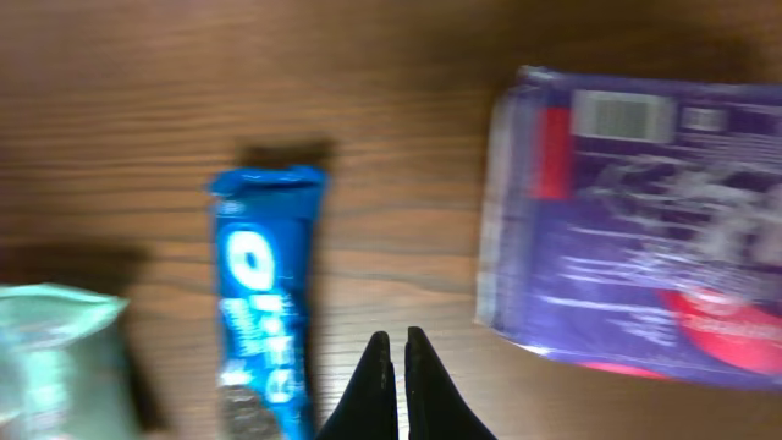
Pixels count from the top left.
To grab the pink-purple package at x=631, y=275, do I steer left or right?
Right
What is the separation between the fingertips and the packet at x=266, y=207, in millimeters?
Around 118 millimeters
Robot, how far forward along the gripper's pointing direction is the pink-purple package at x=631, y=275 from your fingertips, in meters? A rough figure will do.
Around 0.06 meters
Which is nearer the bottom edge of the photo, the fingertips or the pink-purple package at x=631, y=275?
The fingertips
